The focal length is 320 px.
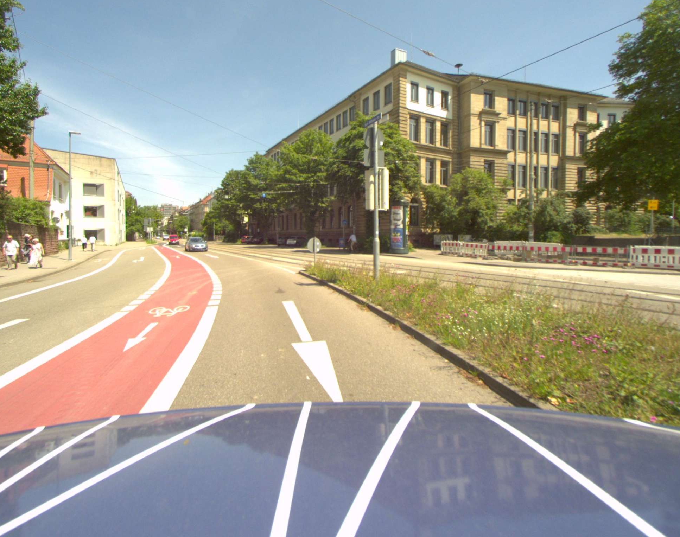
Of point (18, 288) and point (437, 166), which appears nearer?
point (18, 288)

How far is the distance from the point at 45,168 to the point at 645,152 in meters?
47.9

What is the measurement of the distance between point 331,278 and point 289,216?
51780mm

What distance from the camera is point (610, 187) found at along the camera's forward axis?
27.4 metres

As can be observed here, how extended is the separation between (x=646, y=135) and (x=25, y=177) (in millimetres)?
48311

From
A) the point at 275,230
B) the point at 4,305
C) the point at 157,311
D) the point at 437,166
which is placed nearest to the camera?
the point at 157,311

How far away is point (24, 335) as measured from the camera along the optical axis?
538cm

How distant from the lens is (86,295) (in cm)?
915

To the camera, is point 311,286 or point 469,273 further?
point 469,273

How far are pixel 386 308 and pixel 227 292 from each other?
520 centimetres

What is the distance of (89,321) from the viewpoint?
20.7 ft

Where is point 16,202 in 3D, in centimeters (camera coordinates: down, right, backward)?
(-443, -2204, -1923)

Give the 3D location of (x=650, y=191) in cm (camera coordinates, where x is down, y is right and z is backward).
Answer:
(-585, 2279, -2595)

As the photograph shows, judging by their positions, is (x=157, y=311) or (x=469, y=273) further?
(x=469, y=273)

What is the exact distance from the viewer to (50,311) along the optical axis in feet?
23.9

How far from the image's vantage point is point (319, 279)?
10.5 meters

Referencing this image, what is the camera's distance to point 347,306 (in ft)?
24.7

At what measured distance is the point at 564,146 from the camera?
140ft

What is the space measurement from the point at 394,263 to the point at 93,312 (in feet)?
48.2

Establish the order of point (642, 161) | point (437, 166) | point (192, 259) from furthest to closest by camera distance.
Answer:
point (437, 166) > point (642, 161) > point (192, 259)

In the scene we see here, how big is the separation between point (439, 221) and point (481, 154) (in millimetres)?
10685

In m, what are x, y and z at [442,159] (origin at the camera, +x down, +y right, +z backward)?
(-12.56, 11.39, -37.19)

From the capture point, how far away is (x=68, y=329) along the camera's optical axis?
18.8 ft
